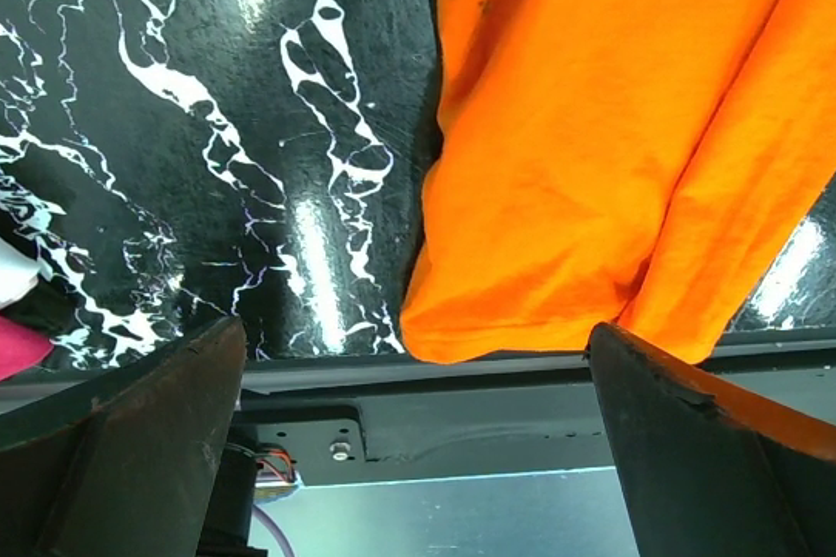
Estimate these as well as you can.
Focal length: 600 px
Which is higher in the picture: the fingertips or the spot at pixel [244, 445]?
The fingertips
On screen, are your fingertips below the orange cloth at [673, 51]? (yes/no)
Yes
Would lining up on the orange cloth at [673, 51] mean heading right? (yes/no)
Yes
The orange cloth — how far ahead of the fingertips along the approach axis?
11.0 cm
